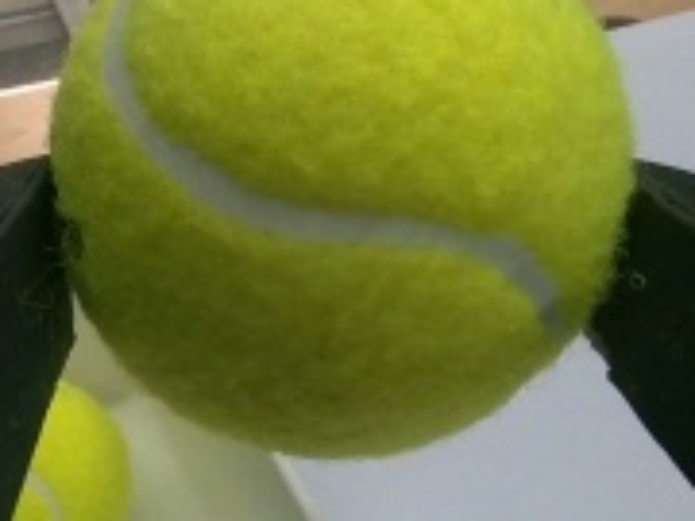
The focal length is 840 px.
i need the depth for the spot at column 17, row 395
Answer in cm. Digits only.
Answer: 8.4
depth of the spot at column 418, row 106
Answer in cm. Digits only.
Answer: 6.6
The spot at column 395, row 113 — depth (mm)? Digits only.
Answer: 66
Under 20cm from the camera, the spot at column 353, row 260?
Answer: Yes
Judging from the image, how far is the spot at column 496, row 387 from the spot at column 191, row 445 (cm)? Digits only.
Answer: 22.2
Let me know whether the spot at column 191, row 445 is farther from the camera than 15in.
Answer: No
